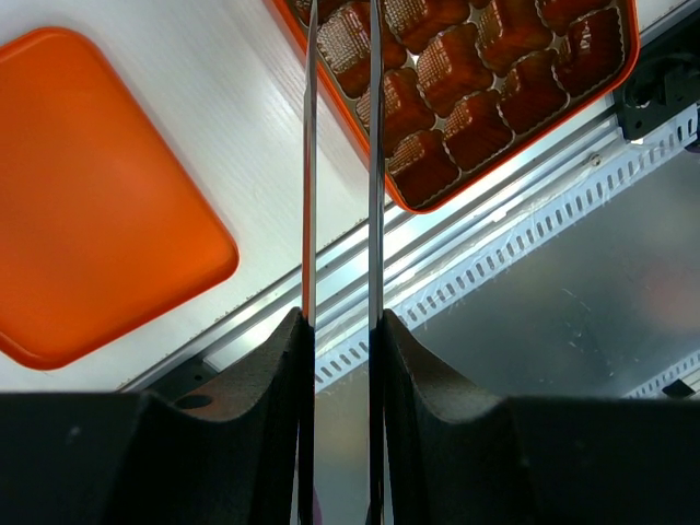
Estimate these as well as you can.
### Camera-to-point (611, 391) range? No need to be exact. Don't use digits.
fifty-eight centimetres

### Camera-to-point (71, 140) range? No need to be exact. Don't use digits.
twenty-six centimetres

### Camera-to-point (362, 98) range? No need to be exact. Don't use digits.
twenty-five centimetres

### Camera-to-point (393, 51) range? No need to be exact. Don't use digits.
twenty-five centimetres

